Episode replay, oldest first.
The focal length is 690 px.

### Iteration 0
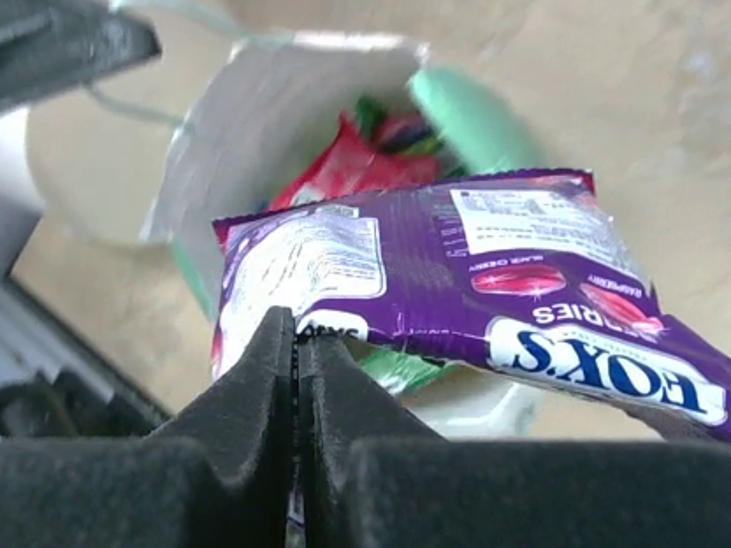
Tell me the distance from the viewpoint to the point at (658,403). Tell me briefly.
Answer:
Close to 13.6 cm.
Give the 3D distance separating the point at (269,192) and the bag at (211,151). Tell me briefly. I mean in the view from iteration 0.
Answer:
Estimated: 8.0 cm.

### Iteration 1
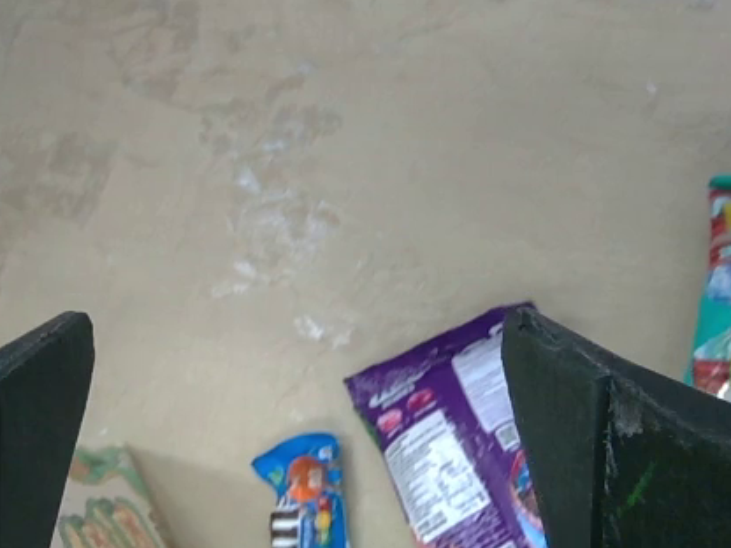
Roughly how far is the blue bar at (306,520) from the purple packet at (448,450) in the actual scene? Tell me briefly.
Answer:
approx 11.2 cm
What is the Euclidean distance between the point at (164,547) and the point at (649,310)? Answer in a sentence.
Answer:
It comes to 36.2 cm.
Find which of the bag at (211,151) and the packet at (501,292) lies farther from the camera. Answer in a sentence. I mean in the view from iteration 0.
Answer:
It's the bag.
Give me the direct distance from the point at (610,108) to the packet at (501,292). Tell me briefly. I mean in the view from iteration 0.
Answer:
Roughly 44.3 cm.
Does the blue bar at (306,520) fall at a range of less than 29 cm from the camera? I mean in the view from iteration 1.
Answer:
no
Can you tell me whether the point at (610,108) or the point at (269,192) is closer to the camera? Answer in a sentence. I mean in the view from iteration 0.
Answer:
It's the point at (269,192).
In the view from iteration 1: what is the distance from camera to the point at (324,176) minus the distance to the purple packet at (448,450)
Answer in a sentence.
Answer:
The point at (324,176) is farther by 12.6 cm.
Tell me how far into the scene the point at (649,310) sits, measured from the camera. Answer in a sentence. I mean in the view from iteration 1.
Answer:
It's 44.5 cm away.
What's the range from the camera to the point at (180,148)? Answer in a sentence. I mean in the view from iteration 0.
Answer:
It's about 32.9 cm away.
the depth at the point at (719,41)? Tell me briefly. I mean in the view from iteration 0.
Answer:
52.3 cm.
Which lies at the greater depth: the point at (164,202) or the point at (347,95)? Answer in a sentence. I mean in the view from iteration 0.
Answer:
The point at (347,95) is the more distant one.
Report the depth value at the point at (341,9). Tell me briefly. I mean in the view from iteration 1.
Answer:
55.7 cm, roughly.
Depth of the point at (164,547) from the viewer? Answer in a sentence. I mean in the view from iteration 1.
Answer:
I'd say 48.1 cm.
